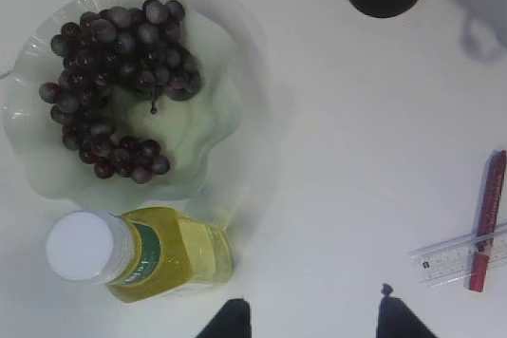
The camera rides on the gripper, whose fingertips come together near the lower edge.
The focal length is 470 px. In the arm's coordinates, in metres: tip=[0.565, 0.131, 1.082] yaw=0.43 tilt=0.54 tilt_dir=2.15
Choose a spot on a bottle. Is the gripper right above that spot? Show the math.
Bottle: at (144, 253)
Spot straight below the gripper: (338, 299)
Gap right in the picture ≈ -0.113 m
Gap up in the picture ≈ 0.031 m
Picture right, in the arm's axes = (cos(yaw), sin(yaw)) = (cos(0.43), sin(0.43)) = (0.909, 0.417)
Picture up, in the arm's axes = (-sin(yaw), cos(yaw)) = (-0.417, 0.909)
Move = gap right × picture right + gap up × picture up = -0.113 × (0.909, 0.417) + 0.031 × (-0.417, 0.909) = (-0.116, -0.019) m
Goal = tip + move = (0.565, 0.131) + (-0.116, -0.019) = (0.449, 0.112) m
Length of the move = √((-0.116)² + (-0.019)²) = 0.118 m
Lined up (within 0.02 m)? 0.118 ≥ 0.02, so no
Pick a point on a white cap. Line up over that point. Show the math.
White cap: at (89, 243)
Spot straight below the gripper: (338, 299)
Gap right in the picture ≈ -0.128 m
Gap up in the picture ≈ 0.033 m
Picture right, in the arm's axes = (cos(yaw), sin(yaw)) = (cos(0.43), sin(0.43)) = (0.909, 0.417)
Picture up, in the arm's axes = (-sin(yaw), cos(yaw)) = (-0.417, 0.909)
Move = gap right × picture right + gap up × picture up = -0.128 × (0.909, 0.417) + 0.033 × (-0.417, 0.909) = (-0.130, -0.023) m
Goal = tip + move = (0.565, 0.131) + (-0.130, -0.023) = (0.435, 0.108) m
Length of the move = √((-0.130)² + (-0.023)²) = 0.132 m
Lined up before moving (within 0.02 m)? 0.132 ≥ 0.02, so no
